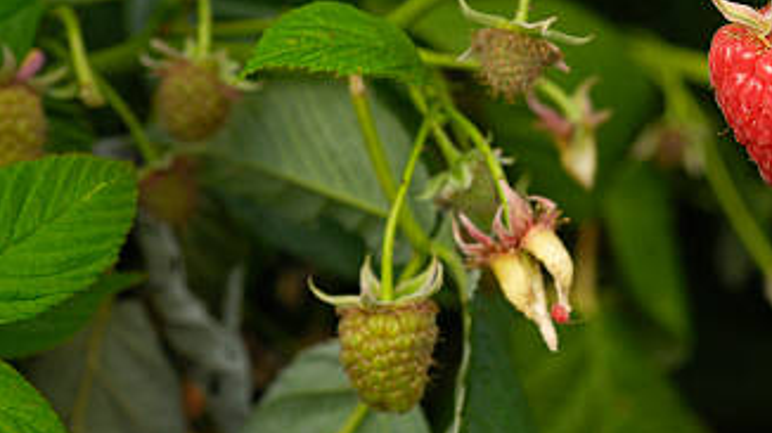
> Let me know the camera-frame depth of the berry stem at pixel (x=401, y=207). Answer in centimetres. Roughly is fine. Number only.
28
